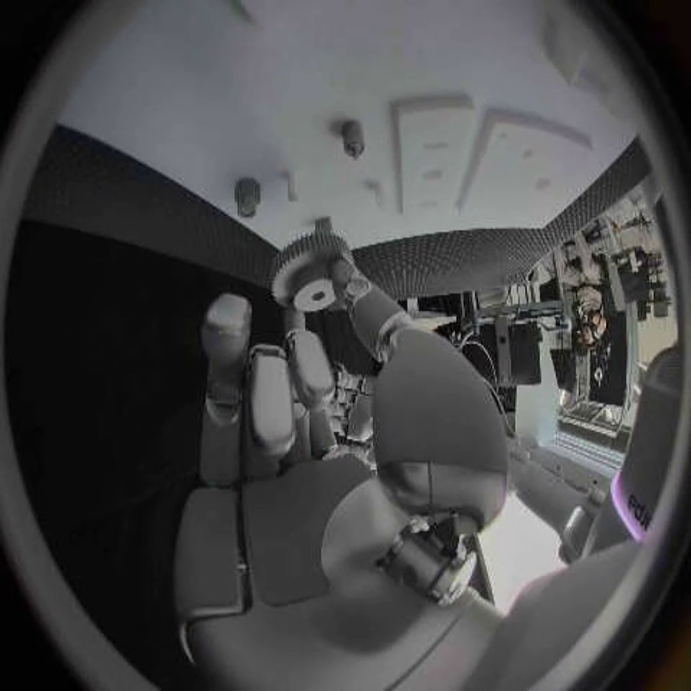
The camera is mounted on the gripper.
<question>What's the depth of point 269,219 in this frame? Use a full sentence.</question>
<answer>Looking through the camera, point 269,219 is about 0.179 m away.</answer>
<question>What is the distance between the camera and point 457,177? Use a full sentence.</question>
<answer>From the viewpoint of this photo, point 457,177 is 0.125 m away.</answer>
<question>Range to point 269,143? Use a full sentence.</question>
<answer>From the lens, point 269,143 is about 0.098 m away.</answer>
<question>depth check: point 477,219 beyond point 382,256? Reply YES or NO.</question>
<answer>NO</answer>
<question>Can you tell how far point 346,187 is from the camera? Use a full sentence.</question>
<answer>Point 346,187 sits 0.150 m from the camera.</answer>
